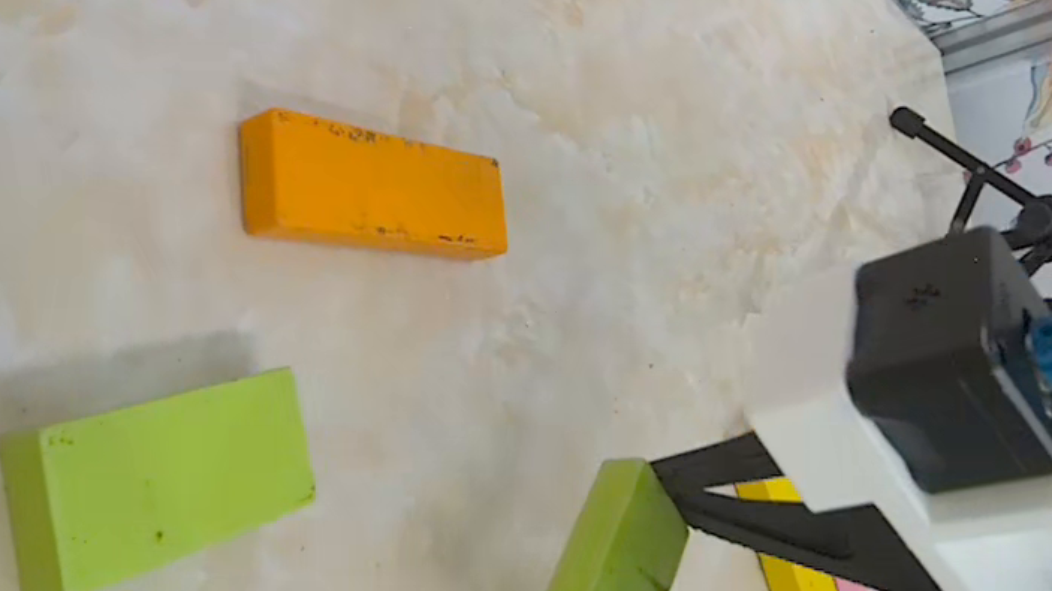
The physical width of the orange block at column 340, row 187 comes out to 2.9 centimeters.
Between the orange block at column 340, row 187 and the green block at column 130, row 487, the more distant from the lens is the orange block.
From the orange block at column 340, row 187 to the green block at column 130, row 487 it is 8.6 centimeters.
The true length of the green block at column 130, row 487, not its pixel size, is 6.0 centimeters.
